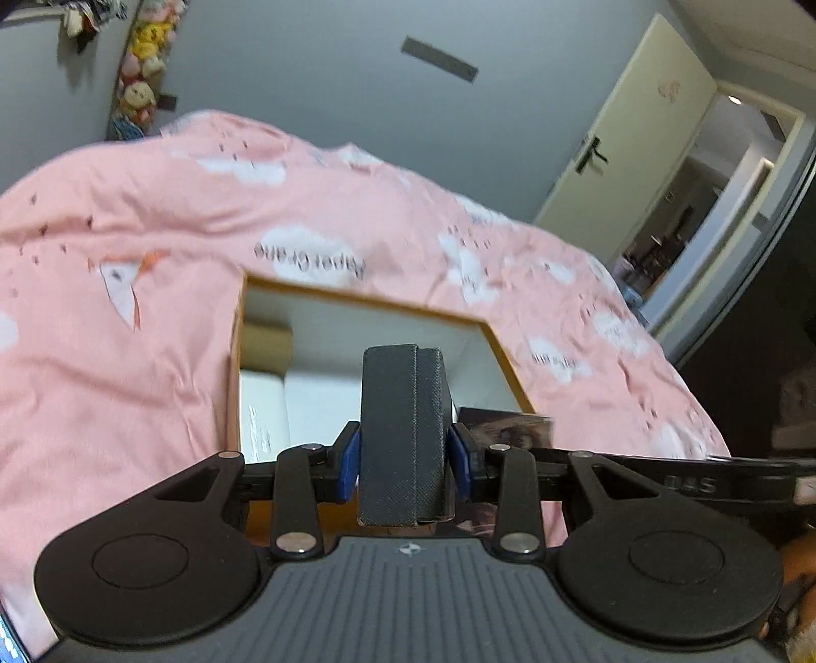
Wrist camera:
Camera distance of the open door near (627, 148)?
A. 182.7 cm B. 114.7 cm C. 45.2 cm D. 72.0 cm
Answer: A.
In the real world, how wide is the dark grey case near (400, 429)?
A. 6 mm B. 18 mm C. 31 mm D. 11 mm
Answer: C.
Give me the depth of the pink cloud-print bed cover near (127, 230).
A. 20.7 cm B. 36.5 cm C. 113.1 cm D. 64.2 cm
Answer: B.
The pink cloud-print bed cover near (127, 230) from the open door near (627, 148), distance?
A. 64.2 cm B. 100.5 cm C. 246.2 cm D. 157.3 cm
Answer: C.
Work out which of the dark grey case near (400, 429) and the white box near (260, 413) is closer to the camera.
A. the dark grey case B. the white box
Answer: A.
